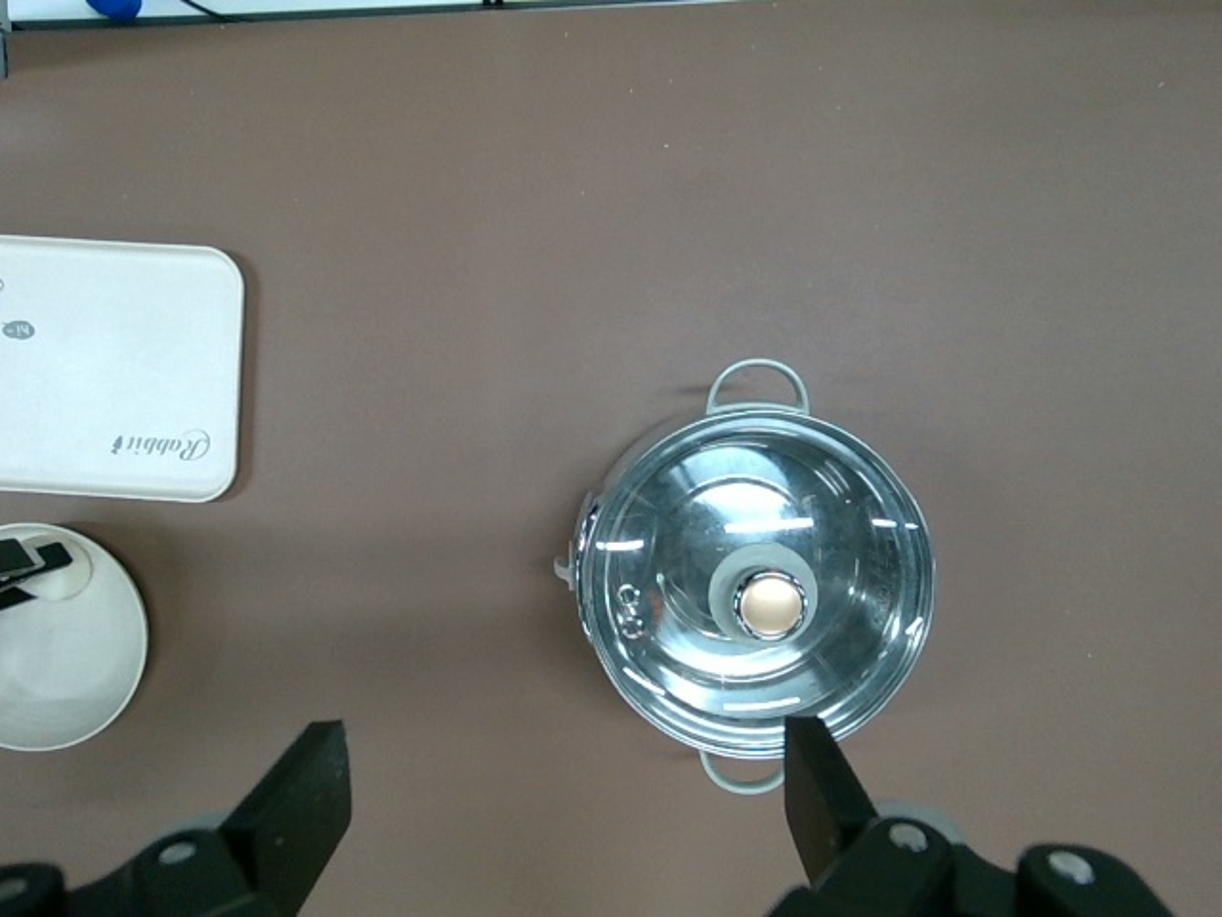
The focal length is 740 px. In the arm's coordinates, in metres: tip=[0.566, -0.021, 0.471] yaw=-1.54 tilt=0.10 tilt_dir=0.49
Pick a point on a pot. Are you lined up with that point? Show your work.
Pot: pixel (749, 564)
Going straight down, the gripper lands at: (620, 527)
Error right in the picture ≈ 0.087 m
Error up in the picture ≈ -0.017 m
Picture right, in the arm's axes = (cos(yaw), sin(yaw)) = (cos(-1.54), sin(-1.54)) = (0.031, -1.000)
Picture up, in the arm's axes = (-sin(yaw), cos(yaw)) = (1.000, 0.031)
Move = error right × picture right + error up × picture up = 0.087 × (0.031, -1.000) + (-0.017) × (1.000, 0.031) = (-0.014, -0.088) m
Goal = tip + move = (0.566, -0.021) + (-0.014, -0.088) = (0.552, -0.109) m
Length of the move = √((-0.014)² + (-0.088)²) = 0.089 m
Lined up (within 0.02 m)? 0.089 ≥ 0.02, so no
